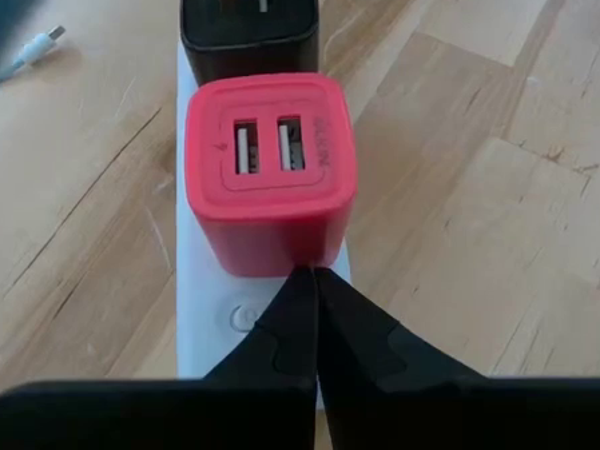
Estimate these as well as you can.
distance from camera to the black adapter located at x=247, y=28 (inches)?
Maybe 4.1 inches.
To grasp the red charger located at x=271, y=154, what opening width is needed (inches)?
Roughly 1.3 inches.
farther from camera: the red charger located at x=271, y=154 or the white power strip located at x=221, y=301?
Looks like the white power strip.
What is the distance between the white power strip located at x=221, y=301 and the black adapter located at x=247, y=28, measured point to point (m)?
0.071 metres or so.
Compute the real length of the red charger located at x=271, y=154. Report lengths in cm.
Roughly 4.9 centimetres at its longest.
